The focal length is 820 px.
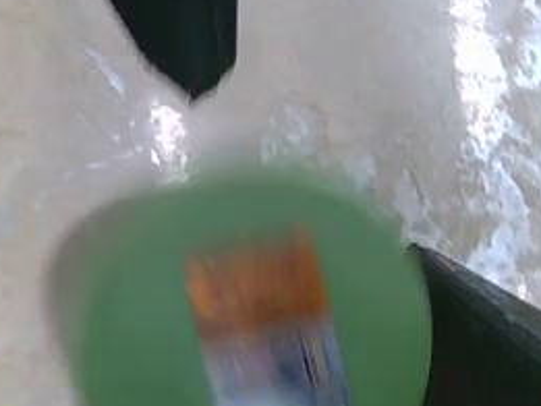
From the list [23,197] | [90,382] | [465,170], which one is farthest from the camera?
[23,197]

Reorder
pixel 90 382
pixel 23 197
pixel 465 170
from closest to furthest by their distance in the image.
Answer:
pixel 90 382 < pixel 465 170 < pixel 23 197

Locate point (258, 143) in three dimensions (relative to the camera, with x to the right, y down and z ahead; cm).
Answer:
(-0.5, -2.1, 28.5)

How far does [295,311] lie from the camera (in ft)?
0.351

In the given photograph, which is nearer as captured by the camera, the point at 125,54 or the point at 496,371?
the point at 496,371

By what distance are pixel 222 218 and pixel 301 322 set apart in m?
0.017

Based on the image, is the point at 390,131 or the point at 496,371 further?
the point at 390,131

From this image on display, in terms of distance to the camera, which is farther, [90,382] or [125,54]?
[125,54]

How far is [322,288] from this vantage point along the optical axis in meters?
0.108

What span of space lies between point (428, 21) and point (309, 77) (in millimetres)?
44

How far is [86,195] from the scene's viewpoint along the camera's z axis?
0.293m

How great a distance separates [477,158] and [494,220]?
21mm

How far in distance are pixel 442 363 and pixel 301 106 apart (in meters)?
0.164

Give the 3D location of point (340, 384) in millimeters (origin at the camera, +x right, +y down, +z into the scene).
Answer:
(9, 23, 108)

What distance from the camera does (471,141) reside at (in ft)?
0.894

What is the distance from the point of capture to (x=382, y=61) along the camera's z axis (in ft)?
0.926

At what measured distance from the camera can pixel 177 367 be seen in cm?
10.4

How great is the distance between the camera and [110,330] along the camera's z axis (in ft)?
0.339

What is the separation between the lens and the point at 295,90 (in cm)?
28.6

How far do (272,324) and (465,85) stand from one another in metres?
0.189

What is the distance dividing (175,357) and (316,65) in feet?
0.645

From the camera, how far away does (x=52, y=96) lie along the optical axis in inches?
11.89

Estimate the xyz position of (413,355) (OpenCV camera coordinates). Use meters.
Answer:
(0.019, 0.020, 0.111)
